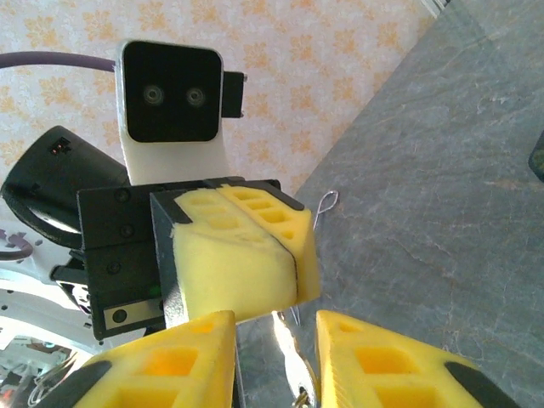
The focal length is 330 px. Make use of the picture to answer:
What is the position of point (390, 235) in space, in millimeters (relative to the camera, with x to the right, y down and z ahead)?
(136, 41, 393)

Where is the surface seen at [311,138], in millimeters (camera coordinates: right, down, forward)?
(79, -138, 725)

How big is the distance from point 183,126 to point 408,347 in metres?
0.129

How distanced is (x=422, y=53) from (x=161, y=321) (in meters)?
0.622

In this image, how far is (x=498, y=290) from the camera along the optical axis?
262 millimetres

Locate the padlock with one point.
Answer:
[302,395]

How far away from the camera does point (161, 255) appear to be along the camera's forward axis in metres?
0.121

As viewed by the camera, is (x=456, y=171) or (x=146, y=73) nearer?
(x=146, y=73)

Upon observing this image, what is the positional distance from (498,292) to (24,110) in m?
0.758

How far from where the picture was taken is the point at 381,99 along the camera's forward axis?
611 millimetres

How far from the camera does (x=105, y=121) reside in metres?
0.633

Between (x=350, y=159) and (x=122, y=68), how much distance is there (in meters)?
0.482

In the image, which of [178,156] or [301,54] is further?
[301,54]

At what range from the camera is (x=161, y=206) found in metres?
0.115

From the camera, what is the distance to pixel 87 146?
21.0cm

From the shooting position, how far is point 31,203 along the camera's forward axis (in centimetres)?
19.4

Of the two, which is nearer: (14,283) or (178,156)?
(178,156)

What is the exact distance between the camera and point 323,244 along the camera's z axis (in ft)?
1.618
